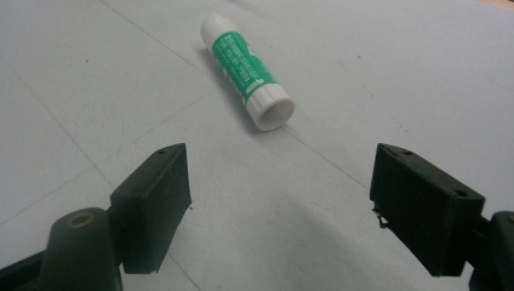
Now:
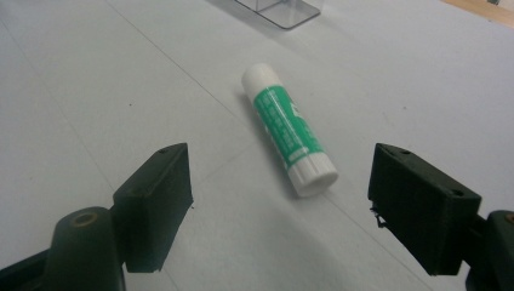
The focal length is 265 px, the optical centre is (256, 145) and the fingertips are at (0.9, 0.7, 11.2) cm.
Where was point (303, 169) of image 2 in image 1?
[259, 97]
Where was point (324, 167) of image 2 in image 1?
[278, 94]
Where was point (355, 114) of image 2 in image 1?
[313, 62]
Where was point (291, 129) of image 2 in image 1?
[247, 65]
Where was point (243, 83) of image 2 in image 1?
[201, 35]
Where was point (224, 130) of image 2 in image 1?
[185, 79]
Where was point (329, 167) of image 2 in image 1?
[283, 94]
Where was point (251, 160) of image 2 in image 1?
[212, 103]
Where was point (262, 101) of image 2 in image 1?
[219, 46]
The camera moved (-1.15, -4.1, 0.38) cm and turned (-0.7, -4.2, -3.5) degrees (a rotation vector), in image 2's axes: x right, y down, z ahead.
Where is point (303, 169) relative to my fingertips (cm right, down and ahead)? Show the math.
In image 1: (259, 97)
Lens distortion: small
Without the rotation = (259, 97) rotated by (0.7, 4.2, 3.5) degrees = (282, 94)
Parallax in y = 94 - 169 = -75 px
Pixels from centre = 94 - 145 = -51 px
Depth = (focal length × move down - pixels from centre × move ahead) / parallax = (265 × (-4.1) - (-51) × 0.38) / (-75) = (-1086.5 - (-19.38)) / (-75) = -1067.12 / (-75) = 14.2 cm
Right of the camera = (x - centre x) × depth / focal length = (303 - 256) × 14.2 / 265 = 2.5 cm
Down from the camera = (y - centre y) × depth / focal length = (169 - 145) × 14.2 / 265 = 1.3 cm
Offset = (right, down, depth) - fingertips = (2.5, 1.3, 14.2) - (0.9, 0.7, 11.2) = (1.6, 0.6, 3.0) cm
Would the fingertips close on that exact spot? no
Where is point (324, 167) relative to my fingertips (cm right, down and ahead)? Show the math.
In image 1: (278, 94)
Lens distortion: small
Without the rotation = (278, 94) rotated by (0.7, 4.2, 3.5) degrees = (301, 92)
Parallax in y = 92 - 167 = -75 px
Pixels from centre = 92 - 145 = -53 px
Depth = (focal length × move down - pixels from centre × move ahead) / parallax = (265 × (-4.1) - (-53) × 0.38) / (-75) = (-1086.5 - (-20.14)) / (-75) = -1066.36 / (-75) = 14.2 cm
Right of the camera = (x - centre x) × depth / focal length = (324 - 256) × 14.2 / 265 = 3.6 cm
Down from the camera = (y - centre y) × depth / focal length = (167 - 145) × 14.2 / 265 = 1.2 cm
Offset = (right, down, depth) - fingertips = (3.6, 1.2, 14.2) - (0.9, 0.7, 11.2) = (2.7, 0.5, 3.0) cm
Would the fingertips close on that exact spot? no
